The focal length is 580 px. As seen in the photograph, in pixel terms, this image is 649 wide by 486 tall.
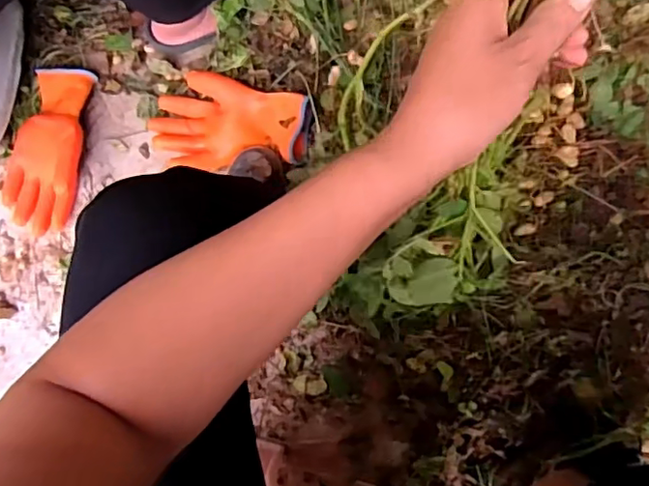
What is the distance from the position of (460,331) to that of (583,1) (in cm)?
51.5

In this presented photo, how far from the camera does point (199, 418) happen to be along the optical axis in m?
0.317

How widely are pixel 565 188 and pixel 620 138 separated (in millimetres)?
92

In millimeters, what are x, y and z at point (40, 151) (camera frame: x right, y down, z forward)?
(-417, -135, 841)

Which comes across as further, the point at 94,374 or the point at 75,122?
the point at 75,122

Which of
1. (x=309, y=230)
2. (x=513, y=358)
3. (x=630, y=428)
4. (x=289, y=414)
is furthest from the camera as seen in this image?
(x=289, y=414)

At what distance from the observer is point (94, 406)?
299 millimetres

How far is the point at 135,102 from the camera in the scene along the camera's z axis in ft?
2.853

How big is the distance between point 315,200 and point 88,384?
14.6cm

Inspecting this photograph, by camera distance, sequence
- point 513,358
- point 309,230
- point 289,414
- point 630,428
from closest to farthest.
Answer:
point 309,230, point 630,428, point 513,358, point 289,414

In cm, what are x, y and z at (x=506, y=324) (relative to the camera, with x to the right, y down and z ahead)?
(23.6, 10.5, 77.2)

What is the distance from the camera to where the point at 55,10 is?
0.856 meters

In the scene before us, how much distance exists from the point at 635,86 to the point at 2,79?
2.736ft

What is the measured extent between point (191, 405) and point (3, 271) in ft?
2.349

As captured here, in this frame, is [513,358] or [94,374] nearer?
[94,374]

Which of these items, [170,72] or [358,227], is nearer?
[358,227]

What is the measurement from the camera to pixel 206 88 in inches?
32.81

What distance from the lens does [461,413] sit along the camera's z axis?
763mm

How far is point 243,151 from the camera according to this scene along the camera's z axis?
32.48 inches

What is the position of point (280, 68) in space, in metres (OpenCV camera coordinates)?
(-0.063, -0.247, 0.815)

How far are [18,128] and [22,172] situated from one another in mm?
71

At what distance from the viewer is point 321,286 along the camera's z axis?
317 mm

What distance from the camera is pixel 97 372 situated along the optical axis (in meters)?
0.295
